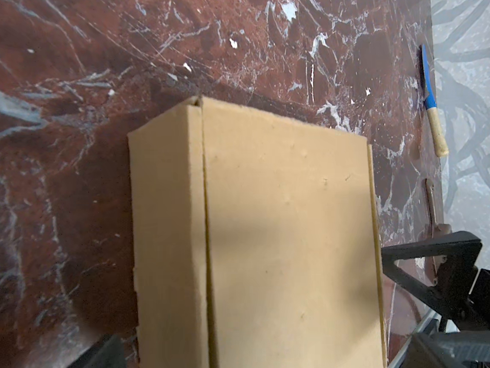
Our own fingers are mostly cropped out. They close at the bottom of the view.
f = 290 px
- the box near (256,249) side-to-side offset from the fingertips (centimetres): 0.2 left
- forward gap from the fingertips along the gripper's pointing direction to the box (centimetres): 2.8
